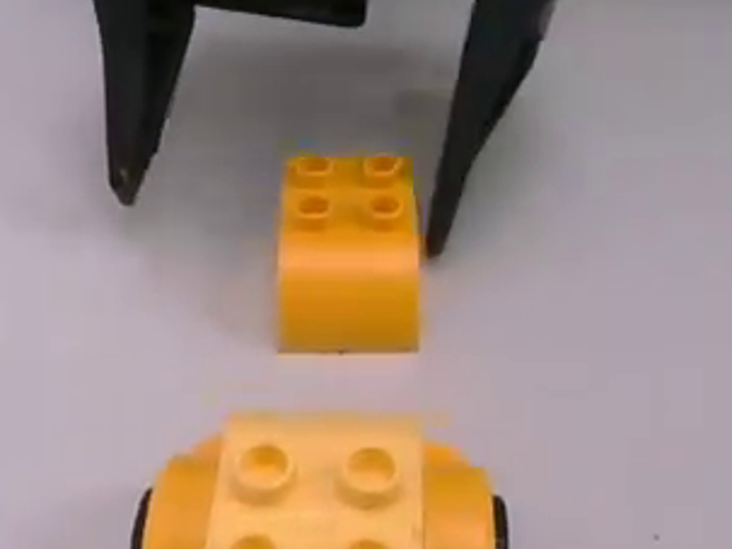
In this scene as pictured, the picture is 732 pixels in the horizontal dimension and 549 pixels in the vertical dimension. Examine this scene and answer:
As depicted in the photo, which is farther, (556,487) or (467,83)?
(467,83)

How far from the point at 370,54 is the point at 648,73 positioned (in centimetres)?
9.0

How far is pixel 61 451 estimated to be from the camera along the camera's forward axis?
19.6cm

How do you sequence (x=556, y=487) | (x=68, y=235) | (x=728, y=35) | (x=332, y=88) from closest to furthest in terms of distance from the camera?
1. (x=556, y=487)
2. (x=68, y=235)
3. (x=332, y=88)
4. (x=728, y=35)

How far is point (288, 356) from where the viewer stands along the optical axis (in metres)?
0.217

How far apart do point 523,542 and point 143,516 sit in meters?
0.073

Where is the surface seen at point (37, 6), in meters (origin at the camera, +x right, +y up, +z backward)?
(-0.116, 0.094, -0.343)

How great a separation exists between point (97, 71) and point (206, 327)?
4.95 inches

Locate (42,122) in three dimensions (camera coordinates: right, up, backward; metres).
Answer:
(-0.097, 0.045, -0.288)

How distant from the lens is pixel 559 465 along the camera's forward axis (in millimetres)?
194

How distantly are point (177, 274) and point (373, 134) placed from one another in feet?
0.260

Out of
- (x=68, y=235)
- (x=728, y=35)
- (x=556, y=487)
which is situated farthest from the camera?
(x=728, y=35)

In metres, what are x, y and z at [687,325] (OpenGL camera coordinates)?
(0.077, -0.012, -0.225)

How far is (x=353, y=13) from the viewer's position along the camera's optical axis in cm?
27.1

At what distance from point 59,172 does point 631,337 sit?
16.2cm

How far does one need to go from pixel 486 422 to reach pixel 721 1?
22.1 cm

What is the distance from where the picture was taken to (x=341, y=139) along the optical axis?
28.3 cm

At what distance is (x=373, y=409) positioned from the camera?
205 millimetres

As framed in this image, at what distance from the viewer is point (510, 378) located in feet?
0.695

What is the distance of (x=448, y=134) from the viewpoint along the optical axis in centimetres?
22.7

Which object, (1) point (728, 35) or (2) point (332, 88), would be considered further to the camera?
(1) point (728, 35)

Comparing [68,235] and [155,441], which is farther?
[68,235]

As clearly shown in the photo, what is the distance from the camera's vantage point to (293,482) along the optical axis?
0.469 feet
